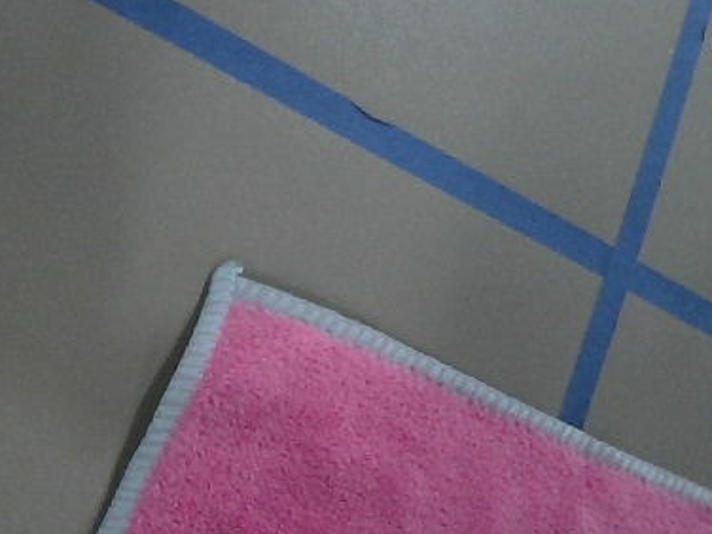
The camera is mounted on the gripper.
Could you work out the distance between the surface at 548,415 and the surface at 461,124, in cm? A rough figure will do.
About 9 cm apart.
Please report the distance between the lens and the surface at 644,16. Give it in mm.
284 mm from the camera.
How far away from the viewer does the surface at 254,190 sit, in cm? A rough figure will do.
22 cm.
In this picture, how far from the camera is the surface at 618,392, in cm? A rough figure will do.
28 cm.
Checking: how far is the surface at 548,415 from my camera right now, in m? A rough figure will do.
About 0.27 m from the camera.
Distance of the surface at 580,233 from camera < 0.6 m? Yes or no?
Yes
